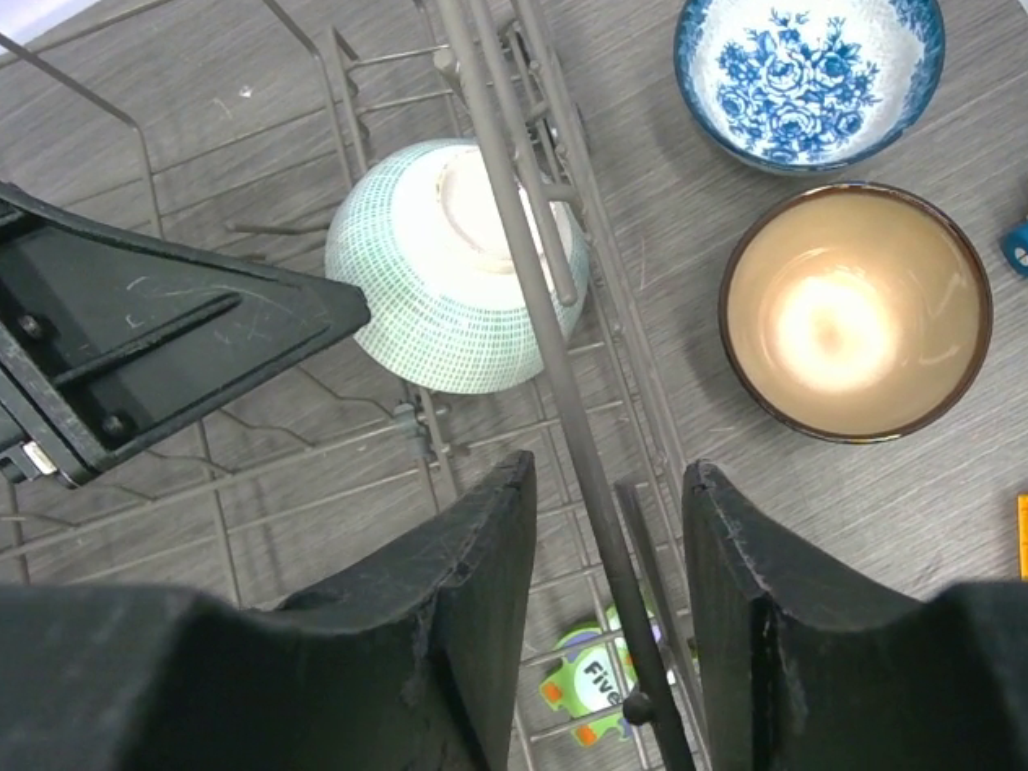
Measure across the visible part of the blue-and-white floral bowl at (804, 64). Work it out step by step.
Actual span ≈ 11.3 cm
Edge pixels: (679, 82), (937, 82)
Span in pixels = 937 − 679 = 258 px
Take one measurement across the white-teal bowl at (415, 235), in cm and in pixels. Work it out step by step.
Actual span ≈ 9.5 cm
Edge pixels: (387, 158), (455, 392)
Span in pixels = √((455 − 387)² + (392 − 158)²) = 244 px
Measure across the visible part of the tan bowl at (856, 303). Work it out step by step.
Actual span ≈ 11.1 cm
Edge pixels: (719, 313), (991, 313)
Span in pixels = 991 − 719 = 272 px
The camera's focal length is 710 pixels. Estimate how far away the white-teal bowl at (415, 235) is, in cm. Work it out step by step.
Depth = focal length × actual span / span in pixels = 710 × 9.5 / 244 = 27.6 cm
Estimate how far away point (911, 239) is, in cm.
30.7
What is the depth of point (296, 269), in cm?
38.8
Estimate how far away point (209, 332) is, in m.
0.191
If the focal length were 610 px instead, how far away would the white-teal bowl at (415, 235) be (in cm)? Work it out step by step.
Depth = focal length × actual span / span in pixels = 610 × 9.5 / 244 = 23.8 cm
